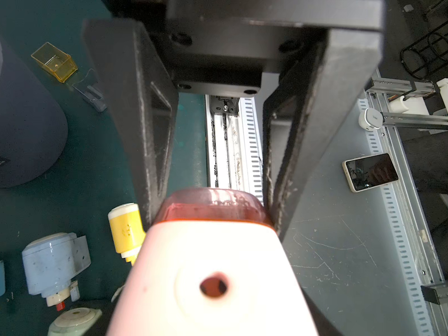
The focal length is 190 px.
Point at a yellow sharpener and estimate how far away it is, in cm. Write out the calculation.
Location: (54, 61)
Edges: (47, 71), (62, 51)
Span in the image = √((62 − 47)² + (71 − 51)²) = 25 px
Actual span ≈ 4.9 cm
Distance = focal length × actual span / span in the image = 190 × 4.9 / 25 = 37.2 cm
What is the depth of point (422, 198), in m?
0.540
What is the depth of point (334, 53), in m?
0.055
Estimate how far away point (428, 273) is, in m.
0.460
